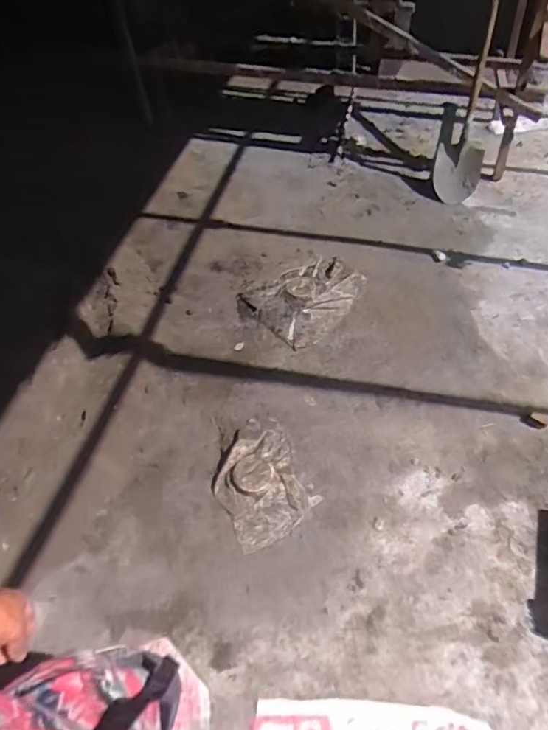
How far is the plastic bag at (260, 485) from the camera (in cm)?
141.0
